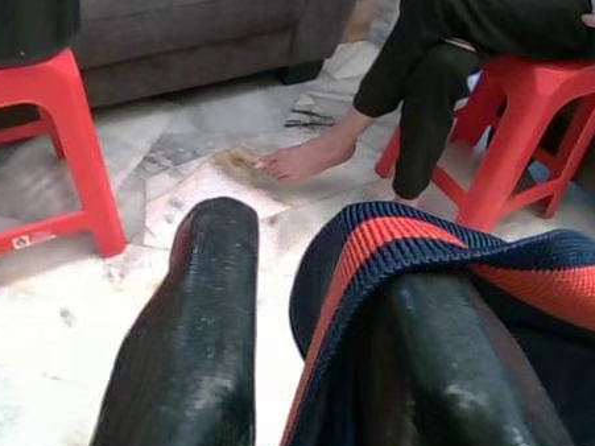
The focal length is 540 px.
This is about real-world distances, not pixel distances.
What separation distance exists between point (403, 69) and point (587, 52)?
315 mm

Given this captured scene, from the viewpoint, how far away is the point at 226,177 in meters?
1.253

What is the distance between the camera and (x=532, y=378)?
0.064m

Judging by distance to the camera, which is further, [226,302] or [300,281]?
[300,281]

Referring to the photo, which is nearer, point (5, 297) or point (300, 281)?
point (300, 281)

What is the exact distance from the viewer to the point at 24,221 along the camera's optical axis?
1.053m

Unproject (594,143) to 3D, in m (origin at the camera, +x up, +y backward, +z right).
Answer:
(0.185, -1.267, 0.681)

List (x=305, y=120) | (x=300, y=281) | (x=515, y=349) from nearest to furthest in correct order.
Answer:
(x=515, y=349) → (x=300, y=281) → (x=305, y=120)

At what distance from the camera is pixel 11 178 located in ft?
3.687

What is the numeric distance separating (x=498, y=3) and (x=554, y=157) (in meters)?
0.558

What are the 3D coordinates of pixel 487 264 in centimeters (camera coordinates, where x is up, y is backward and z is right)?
(-0.6, -7.6, 2.6)

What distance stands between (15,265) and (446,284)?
1.072m

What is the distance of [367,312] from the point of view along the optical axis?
7.4 centimetres

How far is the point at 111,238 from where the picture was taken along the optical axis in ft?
3.315

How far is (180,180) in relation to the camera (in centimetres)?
121.7

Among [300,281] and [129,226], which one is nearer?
[300,281]

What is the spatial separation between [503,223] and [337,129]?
0.513 m

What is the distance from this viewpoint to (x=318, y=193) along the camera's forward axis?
4.178 feet

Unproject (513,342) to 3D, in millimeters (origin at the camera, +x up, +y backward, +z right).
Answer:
(-14, -65, 25)

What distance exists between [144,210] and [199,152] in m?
0.234

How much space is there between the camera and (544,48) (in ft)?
3.031

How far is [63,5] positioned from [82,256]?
480mm

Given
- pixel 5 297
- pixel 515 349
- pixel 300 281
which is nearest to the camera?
pixel 515 349
